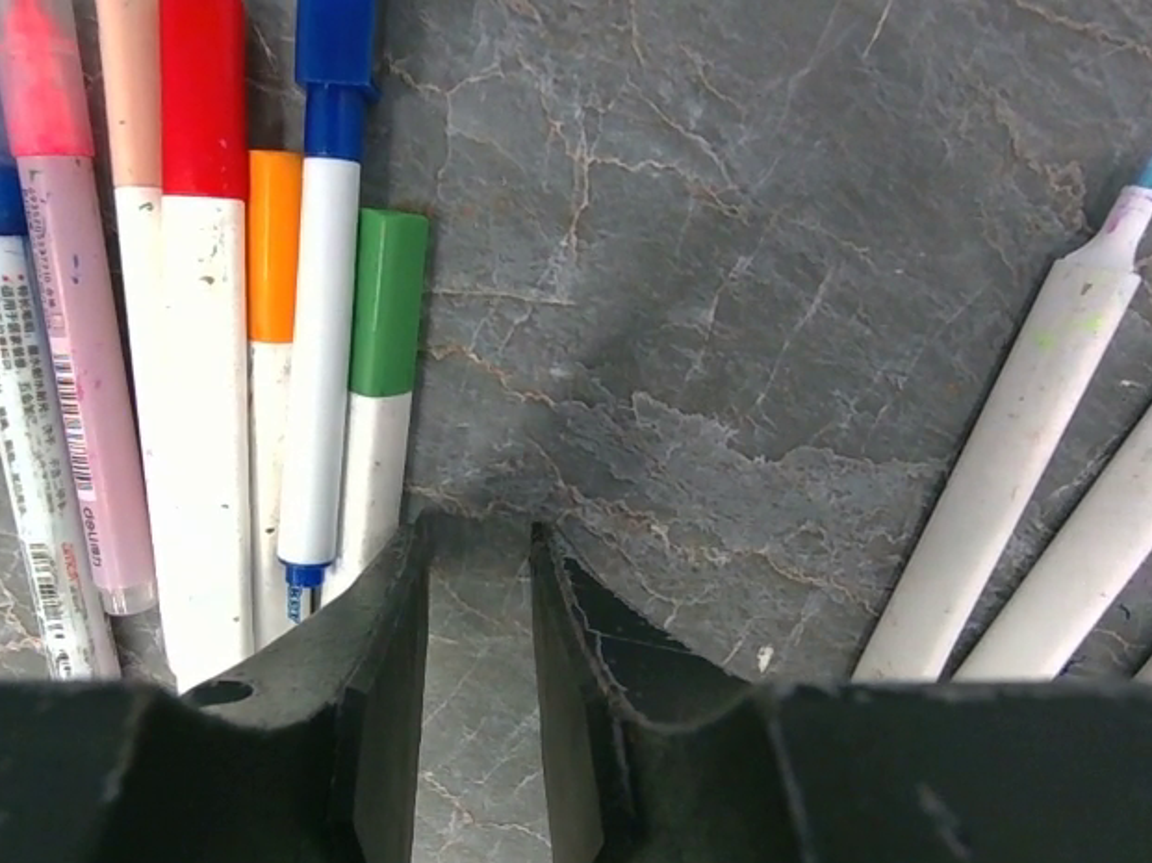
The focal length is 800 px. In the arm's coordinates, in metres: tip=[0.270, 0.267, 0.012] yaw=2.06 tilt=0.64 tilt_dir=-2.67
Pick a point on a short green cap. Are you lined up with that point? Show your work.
Short green cap: at (392, 232)
Going straight down, the gripper lands at: (481, 531)
Gap right in the image: about -0.014 m
Gap up in the image: about 0.055 m
Image right, in the arm's axes = (cos(yaw), sin(yaw)) = (cos(2.06), sin(2.06)) = (-0.470, 0.883)
Image up, in the arm's axes = (-sin(yaw), cos(yaw)) = (-0.883, -0.470)
Move = gap right * image right + gap up * image up = -0.014 * (-0.470, 0.883) + 0.055 * (-0.883, -0.470) = (-0.042, -0.038) m
New position = tip + move = (0.270, 0.267) + (-0.042, -0.038) = (0.228, 0.229) m
Distance to move = sqrt((-0.042)^2 + (-0.038)^2) = 0.057 m
Lined up (within 0.02 m)? 0.057 >= 0.02, so no
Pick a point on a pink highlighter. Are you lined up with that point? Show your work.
Pink highlighter: at (43, 106)
Going straight down, the gripper lands at: (481, 531)
Gap right in the image: about -0.068 m
Gap up in the image: about 0.075 m
Image right, in the arm's axes = (cos(yaw), sin(yaw)) = (cos(2.06), sin(2.06)) = (-0.470, 0.883)
Image up, in the arm's axes = (-sin(yaw), cos(yaw)) = (-0.883, -0.470)
Move = gap right * image right + gap up * image up = -0.068 * (-0.470, 0.883) + 0.075 * (-0.883, -0.470) = (-0.034, -0.095) m
New position = tip + move = (0.270, 0.267) + (-0.034, -0.095) = (0.236, 0.172) m
Distance to move = sqrt((-0.034)^2 + (-0.095)^2) = 0.101 m
Lined up (within 0.02 m)? 0.101 >= 0.02, so no
